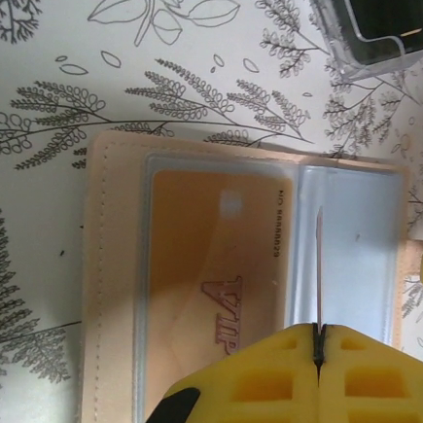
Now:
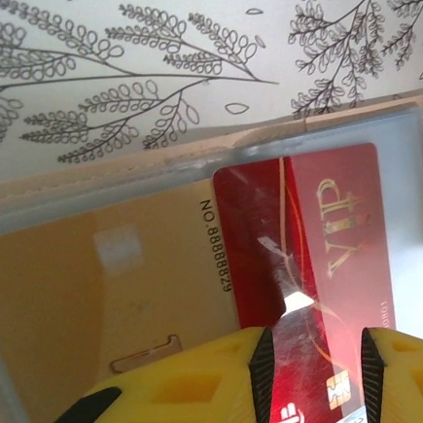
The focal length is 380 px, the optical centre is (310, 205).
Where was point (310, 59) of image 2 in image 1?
[333, 130]
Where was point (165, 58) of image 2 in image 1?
[255, 117]
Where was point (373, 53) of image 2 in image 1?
[367, 132]
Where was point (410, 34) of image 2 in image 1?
[389, 122]
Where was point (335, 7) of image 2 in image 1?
[351, 98]
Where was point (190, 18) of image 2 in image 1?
[272, 94]
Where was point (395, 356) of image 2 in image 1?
on the gripper
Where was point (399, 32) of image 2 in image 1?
[383, 120]
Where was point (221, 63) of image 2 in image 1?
[284, 125]
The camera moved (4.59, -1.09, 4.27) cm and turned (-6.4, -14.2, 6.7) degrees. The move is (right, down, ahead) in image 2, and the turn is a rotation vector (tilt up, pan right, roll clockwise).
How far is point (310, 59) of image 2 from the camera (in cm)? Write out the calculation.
In image 1: (333, 130)
Lens distortion: small
Corrected for the turn = (333, 130) rotated by (6.4, 14.2, -6.7) degrees = (421, 72)
Disparity in x = 421 - 310 = 111 px
Pixels from centre = 421 - 310 = 111 px
Depth = (focal length · move right - pixels from centre · move ahead) / disparity = (380 · 4.59 - 111 · 4.27) / 111 = (1744.2 - 473.97) / 111 = 1270.23 / 111 = 11.4 cm
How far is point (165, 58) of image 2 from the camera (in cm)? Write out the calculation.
In image 1: (255, 117)
Lens distortion: small
Corrected for the turn = (255, 117) rotated by (6.4, 14.2, -6.7) degrees = (337, 73)
Disparity in x = 337 - 165 = 172 px
Pixels from centre = 337 - 310 = 27 px
Depth = (focal length · move right - pixels from centre · move ahead) / disparity = (380 · 4.59 - 27 · 4.27) / 172 = (1744.2 - 115.29) / 172 = 1628.91 / 172 = 9.5 cm
